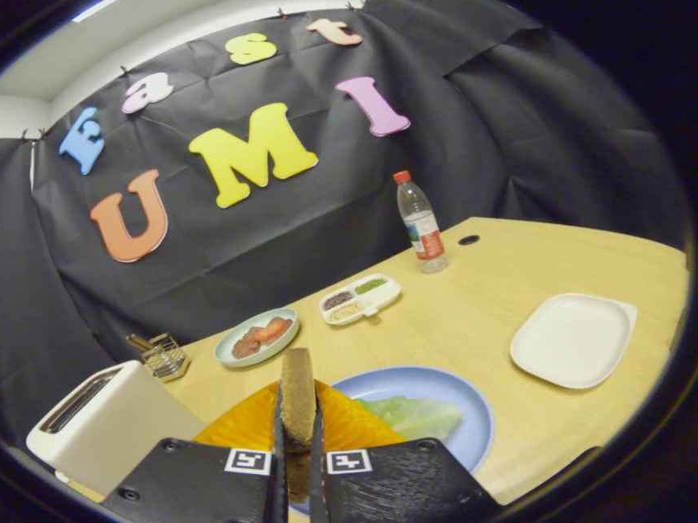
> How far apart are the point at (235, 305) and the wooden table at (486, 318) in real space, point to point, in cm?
74.3 centimetres
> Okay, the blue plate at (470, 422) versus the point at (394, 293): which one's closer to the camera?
The closer one is the blue plate at (470, 422).
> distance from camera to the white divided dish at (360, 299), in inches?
It's 21.3 inches away.
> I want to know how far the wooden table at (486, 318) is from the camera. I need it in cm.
The camera is 32.0 centimetres from the wooden table at (486, 318).
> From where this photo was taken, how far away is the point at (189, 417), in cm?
The depth is 20.2 centimetres.
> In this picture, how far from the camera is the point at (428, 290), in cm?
The camera is 48.4 centimetres from the point at (428, 290).
